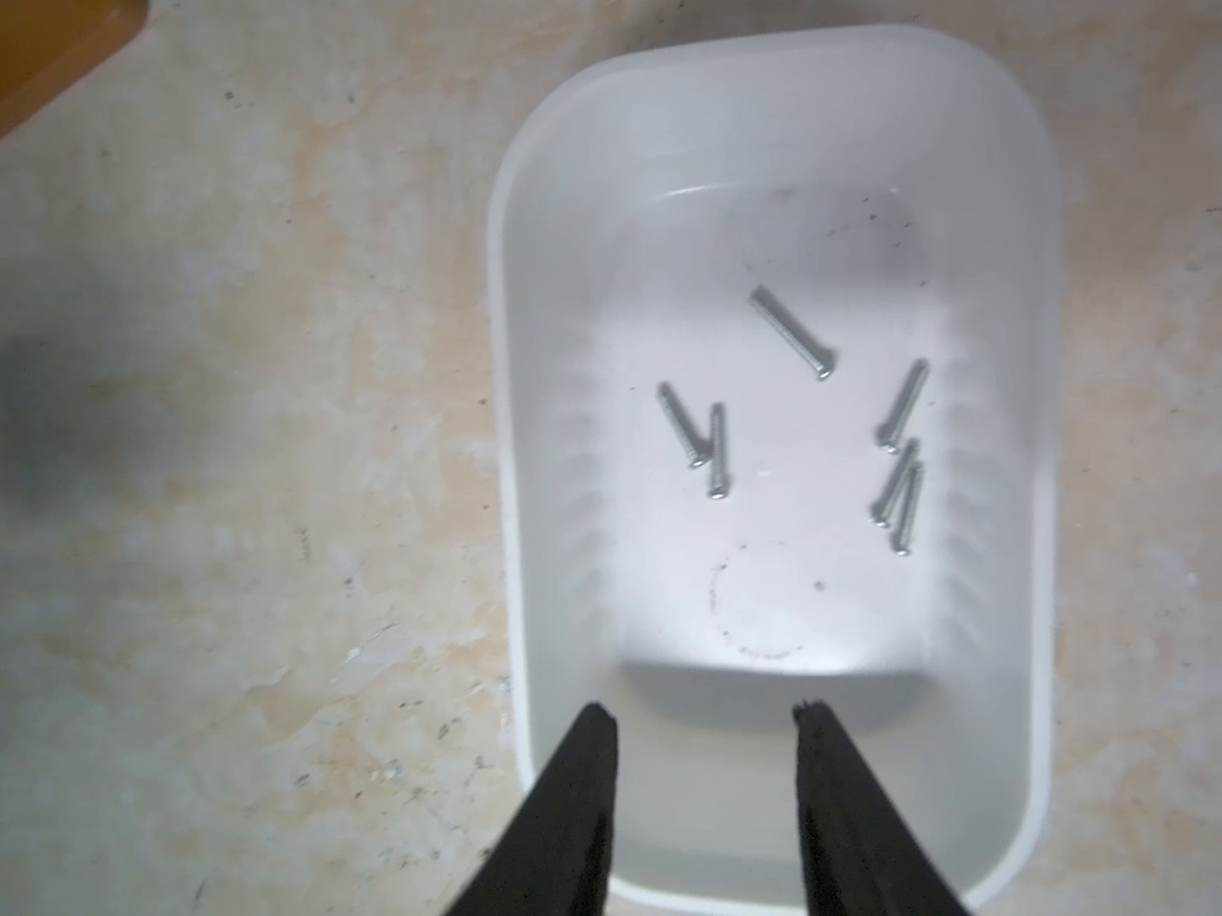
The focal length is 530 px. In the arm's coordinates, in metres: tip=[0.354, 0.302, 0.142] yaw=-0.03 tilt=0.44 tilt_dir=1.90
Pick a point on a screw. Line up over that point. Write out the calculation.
Screw: pixel (821, 359)
Where the gripper would land: (727, 547)
Error right in the picture ~ 0.036 m
Error up in the picture ~ 0.072 m
Picture right, in the arm's axes = (cos(yaw), sin(yaw)) = (cos(-0.03), sin(-0.03)) = (1.000, -0.030)
Picture up, in the arm's axes = (-sin(yaw), cos(yaw)) = (0.030, 1.000)
Move = error right * picture right + error up * picture up = 0.036 * (1.000, -0.030) + 0.072 * (0.030, 1.000) = (0.038, 0.071) m
Goal = tip + move = (0.354, 0.302) + (0.038, 0.071) = (0.392, 0.373) m
Distance to move = sqrt(0.038**2 + 0.071**2) = 0.081 m
Lined up already (within 0.02 m)? 0.081 >= 0.02, so no
